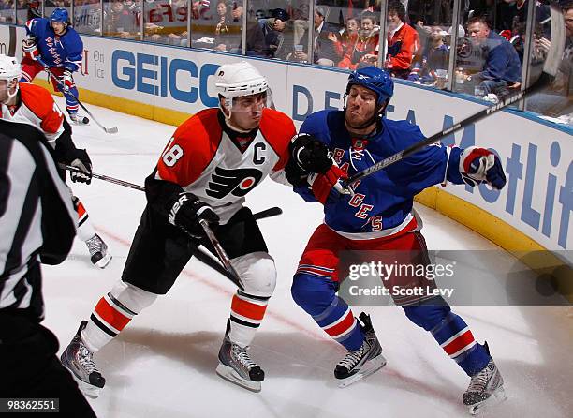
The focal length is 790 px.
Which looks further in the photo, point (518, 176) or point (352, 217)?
point (518, 176)

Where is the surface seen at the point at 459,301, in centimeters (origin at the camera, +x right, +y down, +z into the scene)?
(77, 41, 352)

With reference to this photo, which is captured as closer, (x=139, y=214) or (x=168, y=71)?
(x=139, y=214)

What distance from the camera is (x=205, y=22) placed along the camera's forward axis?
745cm

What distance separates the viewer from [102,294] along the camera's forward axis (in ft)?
11.4

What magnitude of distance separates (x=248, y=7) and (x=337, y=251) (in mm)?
4693

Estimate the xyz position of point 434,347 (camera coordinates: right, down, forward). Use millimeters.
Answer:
(571, 531, 3035)

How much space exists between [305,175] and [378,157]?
0.26 metres

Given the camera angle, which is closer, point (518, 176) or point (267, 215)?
point (267, 215)

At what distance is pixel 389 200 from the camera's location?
8.70ft

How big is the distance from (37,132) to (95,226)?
305cm

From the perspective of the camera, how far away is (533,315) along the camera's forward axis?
3.37 metres

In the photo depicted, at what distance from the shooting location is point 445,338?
2.58 meters

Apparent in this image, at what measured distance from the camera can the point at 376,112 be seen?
257 centimetres

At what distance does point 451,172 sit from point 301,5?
4056 millimetres

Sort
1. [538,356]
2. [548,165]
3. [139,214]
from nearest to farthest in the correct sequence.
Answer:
[538,356], [548,165], [139,214]

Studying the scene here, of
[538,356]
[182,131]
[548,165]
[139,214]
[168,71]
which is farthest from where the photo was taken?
[168,71]

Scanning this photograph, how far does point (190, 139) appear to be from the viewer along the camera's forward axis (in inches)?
95.4

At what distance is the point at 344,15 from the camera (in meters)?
5.92

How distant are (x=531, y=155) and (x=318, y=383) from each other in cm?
181

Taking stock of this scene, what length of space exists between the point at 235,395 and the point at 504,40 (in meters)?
2.69

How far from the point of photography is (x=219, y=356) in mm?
2777

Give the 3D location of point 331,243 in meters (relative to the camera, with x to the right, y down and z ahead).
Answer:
(0.16, 0.12, 2.71)
